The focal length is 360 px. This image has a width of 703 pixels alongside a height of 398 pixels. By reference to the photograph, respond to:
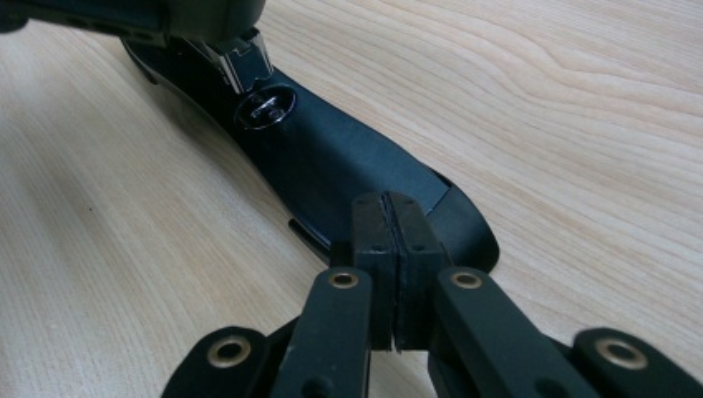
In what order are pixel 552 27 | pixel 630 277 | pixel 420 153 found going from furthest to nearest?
pixel 552 27
pixel 420 153
pixel 630 277

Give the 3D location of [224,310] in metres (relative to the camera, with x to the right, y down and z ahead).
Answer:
(-0.044, 0.039, 0.125)

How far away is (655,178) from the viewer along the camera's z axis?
13.1cm

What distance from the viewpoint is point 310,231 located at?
12.3 centimetres

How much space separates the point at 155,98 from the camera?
19.3 centimetres

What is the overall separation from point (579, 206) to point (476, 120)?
0.054 metres

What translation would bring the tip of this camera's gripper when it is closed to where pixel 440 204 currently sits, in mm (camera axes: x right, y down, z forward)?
(21, -4, 8)

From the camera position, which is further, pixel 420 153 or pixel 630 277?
pixel 420 153

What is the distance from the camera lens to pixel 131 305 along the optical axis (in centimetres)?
13.0

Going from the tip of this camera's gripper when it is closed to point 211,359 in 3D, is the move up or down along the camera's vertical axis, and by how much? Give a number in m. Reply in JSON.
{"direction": "down", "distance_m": 0.017}

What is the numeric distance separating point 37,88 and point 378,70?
0.663 ft

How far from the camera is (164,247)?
0.141 m

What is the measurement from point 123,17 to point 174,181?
3.92 inches

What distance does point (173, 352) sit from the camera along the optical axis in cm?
11.9

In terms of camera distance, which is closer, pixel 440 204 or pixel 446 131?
pixel 440 204

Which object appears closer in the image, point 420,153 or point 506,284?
point 506,284

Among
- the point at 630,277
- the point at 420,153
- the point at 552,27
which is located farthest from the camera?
the point at 552,27

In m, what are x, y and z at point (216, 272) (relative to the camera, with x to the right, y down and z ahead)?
(-0.050, 0.027, 0.133)

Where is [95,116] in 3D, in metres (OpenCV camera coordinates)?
(-0.137, -0.044, 0.191)

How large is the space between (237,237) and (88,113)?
127mm

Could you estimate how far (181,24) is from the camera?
2.84 inches

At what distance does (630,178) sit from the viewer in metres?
0.132

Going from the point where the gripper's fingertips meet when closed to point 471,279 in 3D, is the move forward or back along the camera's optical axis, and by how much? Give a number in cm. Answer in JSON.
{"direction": "back", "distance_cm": 4.9}

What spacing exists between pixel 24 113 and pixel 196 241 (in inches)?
5.90

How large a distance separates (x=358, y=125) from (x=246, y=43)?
5.1 centimetres

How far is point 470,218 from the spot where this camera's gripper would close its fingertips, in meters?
0.031

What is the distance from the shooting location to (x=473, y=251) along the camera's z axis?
11.5cm
